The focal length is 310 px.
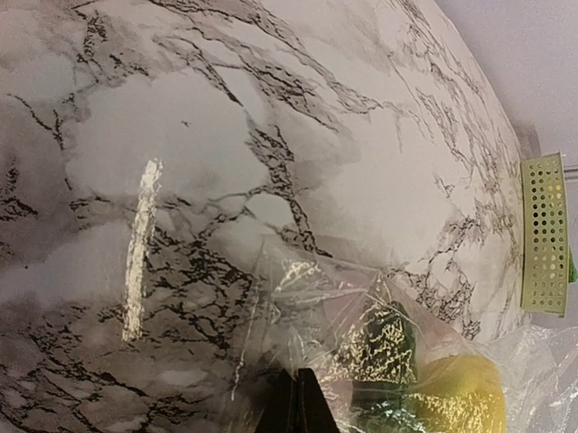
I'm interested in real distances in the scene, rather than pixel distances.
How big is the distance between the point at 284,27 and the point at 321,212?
0.075 metres

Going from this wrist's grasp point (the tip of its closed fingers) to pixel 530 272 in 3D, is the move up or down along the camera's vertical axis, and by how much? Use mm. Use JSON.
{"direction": "down", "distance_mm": 32}

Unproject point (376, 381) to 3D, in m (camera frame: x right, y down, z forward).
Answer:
(0.036, 0.070, 0.118)

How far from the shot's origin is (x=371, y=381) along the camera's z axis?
4.62 inches

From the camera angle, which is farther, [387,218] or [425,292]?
[425,292]

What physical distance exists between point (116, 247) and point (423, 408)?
0.139 m

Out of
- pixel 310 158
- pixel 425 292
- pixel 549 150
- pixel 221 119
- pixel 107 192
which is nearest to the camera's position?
pixel 107 192

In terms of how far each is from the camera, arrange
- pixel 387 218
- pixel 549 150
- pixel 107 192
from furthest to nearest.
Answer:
pixel 549 150
pixel 387 218
pixel 107 192

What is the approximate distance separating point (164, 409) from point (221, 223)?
0.187 ft

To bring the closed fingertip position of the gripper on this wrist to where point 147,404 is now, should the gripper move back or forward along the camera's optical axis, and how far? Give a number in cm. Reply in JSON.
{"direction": "back", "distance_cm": 2.7}

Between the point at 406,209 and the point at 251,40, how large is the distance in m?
0.108

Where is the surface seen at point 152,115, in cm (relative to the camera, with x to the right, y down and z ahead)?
(-3.8, -2.9, 7.2)

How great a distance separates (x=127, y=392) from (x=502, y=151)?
0.443 meters

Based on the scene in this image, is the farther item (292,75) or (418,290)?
(418,290)

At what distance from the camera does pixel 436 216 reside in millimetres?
173

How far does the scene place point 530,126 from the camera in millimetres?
441

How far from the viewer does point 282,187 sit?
0.099 meters

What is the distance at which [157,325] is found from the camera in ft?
0.233

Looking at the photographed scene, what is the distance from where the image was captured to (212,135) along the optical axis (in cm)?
8.4

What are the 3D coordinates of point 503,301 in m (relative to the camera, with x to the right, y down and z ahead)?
(0.258, 0.098, 0.307)

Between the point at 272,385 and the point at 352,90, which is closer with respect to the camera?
the point at 272,385

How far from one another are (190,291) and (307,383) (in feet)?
0.139

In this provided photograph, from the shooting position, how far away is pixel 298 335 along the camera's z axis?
100 millimetres

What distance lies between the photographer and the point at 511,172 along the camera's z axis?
14.55 inches

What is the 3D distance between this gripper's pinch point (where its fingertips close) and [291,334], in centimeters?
1.6

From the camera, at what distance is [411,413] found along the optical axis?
11.4 centimetres

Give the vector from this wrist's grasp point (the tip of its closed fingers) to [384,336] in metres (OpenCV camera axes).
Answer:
(0.039, -0.003, 0.032)
